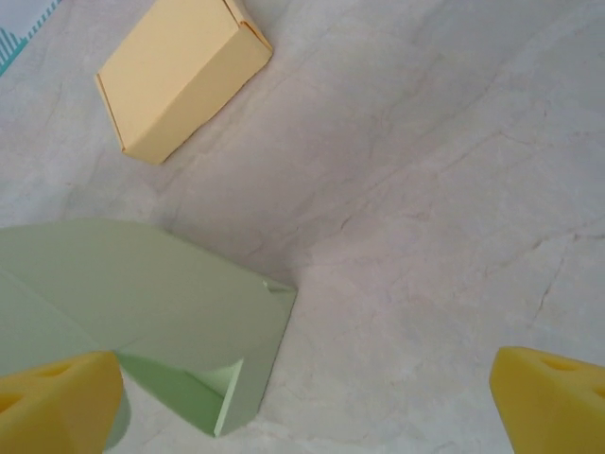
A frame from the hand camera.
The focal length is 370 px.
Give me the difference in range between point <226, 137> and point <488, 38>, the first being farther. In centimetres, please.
9.3 centimeters
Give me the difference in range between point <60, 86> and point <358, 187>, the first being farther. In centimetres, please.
20.8 centimeters
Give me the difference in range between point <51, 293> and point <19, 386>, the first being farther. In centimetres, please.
11.4 centimeters
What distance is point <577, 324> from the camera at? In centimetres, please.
18.8 centimeters
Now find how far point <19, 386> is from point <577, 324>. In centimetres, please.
23.0 centimeters
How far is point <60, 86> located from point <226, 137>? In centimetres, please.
29.6 centimeters
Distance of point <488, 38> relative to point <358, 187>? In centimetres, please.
12.0 centimeters
